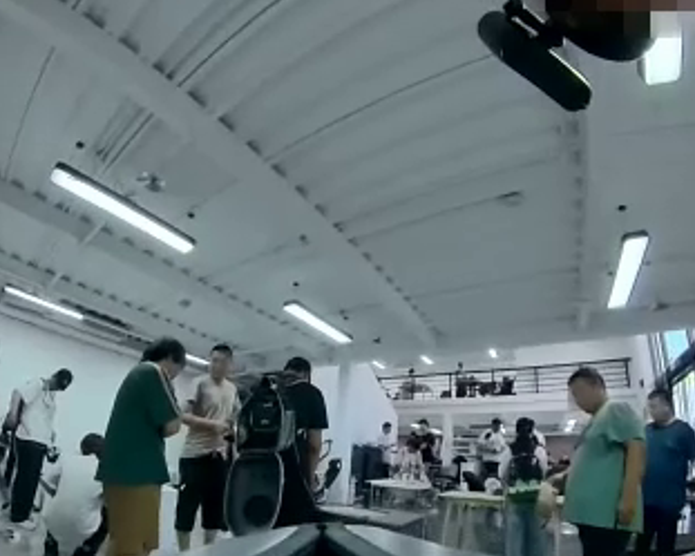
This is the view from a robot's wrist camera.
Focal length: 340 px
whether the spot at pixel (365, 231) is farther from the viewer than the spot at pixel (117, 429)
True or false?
true
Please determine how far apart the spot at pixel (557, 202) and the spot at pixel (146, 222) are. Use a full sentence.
The actual distance between the spot at pixel (557, 202) and the spot at pixel (146, 222) is close to 2.96 meters.
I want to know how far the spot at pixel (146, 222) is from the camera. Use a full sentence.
The camera is separated from the spot at pixel (146, 222) by 2.26 meters.
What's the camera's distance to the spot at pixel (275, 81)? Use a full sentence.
Along the camera's viewing axis, the spot at pixel (275, 81) is 1.77 meters out.
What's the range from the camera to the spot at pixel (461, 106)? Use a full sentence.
The z-distance from the camera to the spot at pixel (461, 106) is 1.83 meters.
